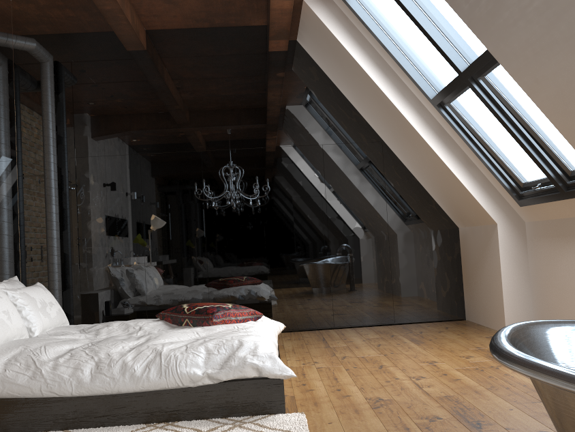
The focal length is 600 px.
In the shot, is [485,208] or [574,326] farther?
[485,208]

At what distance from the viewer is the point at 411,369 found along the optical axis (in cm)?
423

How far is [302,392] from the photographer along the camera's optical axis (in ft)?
12.3

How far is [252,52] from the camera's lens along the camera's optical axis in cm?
665

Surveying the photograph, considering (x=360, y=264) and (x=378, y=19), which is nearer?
(x=378, y=19)

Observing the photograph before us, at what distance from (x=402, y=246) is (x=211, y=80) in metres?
2.77

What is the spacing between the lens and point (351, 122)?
21.8 feet

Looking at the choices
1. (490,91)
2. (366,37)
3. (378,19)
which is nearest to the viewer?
(490,91)

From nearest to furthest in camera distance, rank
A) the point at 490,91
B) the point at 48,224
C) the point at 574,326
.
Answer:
the point at 574,326, the point at 490,91, the point at 48,224

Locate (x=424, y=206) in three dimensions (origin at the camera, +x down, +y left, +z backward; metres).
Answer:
(-0.11, -1.50, -6.63)

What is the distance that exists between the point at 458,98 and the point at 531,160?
2.55 feet

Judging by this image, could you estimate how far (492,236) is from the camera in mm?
5668

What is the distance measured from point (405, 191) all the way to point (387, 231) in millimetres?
486

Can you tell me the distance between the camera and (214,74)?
6.62 m

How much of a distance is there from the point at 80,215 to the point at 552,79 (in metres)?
4.93

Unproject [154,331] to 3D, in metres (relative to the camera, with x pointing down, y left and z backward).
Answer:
(0.80, 0.92, -4.19)

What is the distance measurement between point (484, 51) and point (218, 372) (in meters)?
2.79

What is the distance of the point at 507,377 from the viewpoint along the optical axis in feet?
12.6

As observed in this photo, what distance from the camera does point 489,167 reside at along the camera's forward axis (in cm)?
530

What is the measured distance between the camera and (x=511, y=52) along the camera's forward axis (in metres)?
3.39

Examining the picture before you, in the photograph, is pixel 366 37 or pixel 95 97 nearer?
pixel 366 37

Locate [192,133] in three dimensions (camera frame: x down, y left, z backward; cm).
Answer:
(-90, 103, -657)

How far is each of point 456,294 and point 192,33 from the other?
4072mm
